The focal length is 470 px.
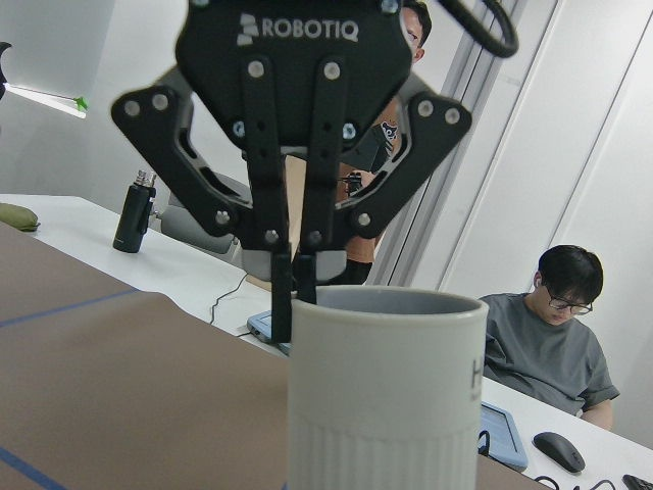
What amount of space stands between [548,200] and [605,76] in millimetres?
649

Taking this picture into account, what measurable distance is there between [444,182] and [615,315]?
2182 millimetres

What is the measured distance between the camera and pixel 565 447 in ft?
3.237

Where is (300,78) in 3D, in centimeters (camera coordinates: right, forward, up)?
(-0.9, 15.8, 5.5)

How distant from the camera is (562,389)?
5.040 feet

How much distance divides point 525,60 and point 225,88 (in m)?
2.581

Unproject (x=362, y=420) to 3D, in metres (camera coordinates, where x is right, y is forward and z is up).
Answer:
(0.011, 0.146, -0.055)

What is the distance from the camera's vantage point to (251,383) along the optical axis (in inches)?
25.27

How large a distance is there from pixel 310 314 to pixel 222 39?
0.096 m

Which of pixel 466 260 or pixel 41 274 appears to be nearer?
pixel 41 274

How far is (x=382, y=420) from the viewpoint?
144mm

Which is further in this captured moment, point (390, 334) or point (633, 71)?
point (633, 71)

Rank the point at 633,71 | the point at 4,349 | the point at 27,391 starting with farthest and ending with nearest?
the point at 633,71
the point at 4,349
the point at 27,391

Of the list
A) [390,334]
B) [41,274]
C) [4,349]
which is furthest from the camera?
[41,274]

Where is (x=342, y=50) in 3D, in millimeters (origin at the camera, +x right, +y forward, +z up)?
(5, 156, 64)

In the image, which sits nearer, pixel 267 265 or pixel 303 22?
pixel 303 22

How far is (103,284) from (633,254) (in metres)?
2.421

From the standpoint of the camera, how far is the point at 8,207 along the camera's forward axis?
45.96 inches

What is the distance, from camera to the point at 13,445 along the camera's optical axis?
0.402 meters

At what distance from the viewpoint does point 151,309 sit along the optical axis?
2.457 ft

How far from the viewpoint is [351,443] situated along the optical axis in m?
0.148

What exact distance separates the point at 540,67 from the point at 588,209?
748mm

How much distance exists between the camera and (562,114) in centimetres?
234.5
